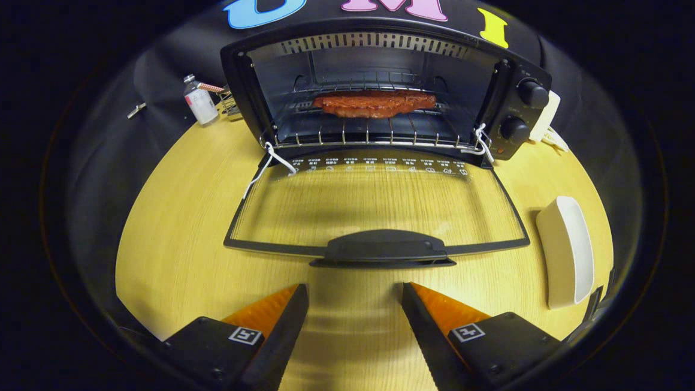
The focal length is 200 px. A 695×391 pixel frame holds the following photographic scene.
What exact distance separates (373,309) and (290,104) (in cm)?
30.8

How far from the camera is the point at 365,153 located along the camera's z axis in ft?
0.805

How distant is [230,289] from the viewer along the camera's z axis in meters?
0.154

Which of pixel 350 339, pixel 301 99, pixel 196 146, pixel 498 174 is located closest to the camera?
pixel 350 339

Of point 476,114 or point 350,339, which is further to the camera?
point 476,114

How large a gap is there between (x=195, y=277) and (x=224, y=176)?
173 mm

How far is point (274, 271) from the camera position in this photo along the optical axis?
16.4 centimetres

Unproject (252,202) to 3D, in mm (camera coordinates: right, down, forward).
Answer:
(-114, 9, 217)

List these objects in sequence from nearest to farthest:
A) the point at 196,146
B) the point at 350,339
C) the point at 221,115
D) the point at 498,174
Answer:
the point at 350,339, the point at 498,174, the point at 196,146, the point at 221,115

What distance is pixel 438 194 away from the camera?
0.198 meters

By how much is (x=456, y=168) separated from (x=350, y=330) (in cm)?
23.6

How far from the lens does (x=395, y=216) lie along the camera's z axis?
0.187 metres

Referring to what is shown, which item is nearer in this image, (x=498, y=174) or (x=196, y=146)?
(x=498, y=174)

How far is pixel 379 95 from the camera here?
189 millimetres

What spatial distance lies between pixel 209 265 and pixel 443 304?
0.234m

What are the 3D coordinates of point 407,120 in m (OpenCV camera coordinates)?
(0.086, -0.129, 0.261)

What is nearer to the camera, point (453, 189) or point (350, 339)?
point (350, 339)

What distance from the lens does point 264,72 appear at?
15.9 centimetres

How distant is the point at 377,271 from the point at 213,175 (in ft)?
0.948

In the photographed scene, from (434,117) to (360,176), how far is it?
0.568ft

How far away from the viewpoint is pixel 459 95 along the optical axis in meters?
0.201

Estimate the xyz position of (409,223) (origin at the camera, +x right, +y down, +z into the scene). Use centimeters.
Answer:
(6.0, 3.0, 18.1)

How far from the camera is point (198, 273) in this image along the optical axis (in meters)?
0.165
